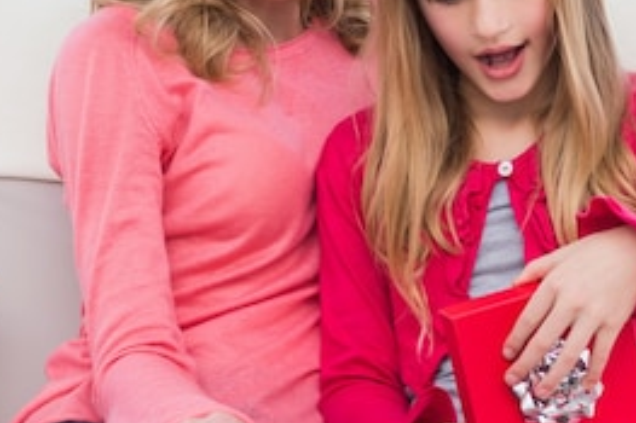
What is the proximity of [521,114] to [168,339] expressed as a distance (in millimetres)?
424

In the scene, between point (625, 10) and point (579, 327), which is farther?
point (625, 10)

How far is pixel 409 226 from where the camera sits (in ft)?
6.11

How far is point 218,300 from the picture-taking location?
1940 mm

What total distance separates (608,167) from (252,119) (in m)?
0.37

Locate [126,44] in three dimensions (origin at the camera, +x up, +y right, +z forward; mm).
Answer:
(170, -195, 1952)

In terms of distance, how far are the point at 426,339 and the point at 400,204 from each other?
13cm

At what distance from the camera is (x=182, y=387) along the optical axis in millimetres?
1754

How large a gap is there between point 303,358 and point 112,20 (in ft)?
1.31

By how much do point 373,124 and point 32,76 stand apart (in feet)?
1.86

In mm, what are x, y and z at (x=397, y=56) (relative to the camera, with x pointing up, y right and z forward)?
(153, 79, 1892)

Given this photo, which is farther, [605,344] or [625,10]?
[625,10]

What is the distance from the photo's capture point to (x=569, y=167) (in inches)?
72.3

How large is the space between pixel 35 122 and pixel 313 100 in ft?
1.49

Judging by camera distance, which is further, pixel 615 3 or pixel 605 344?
pixel 615 3

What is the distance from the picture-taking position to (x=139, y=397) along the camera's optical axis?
174 cm

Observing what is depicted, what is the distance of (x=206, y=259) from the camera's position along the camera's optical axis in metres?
1.94

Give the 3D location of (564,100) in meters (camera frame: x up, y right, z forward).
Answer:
(0.11, 0.24, 1.87)

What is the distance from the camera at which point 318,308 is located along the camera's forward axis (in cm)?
198

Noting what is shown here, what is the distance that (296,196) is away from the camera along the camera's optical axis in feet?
6.42

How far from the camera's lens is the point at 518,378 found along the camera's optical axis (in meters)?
1.64
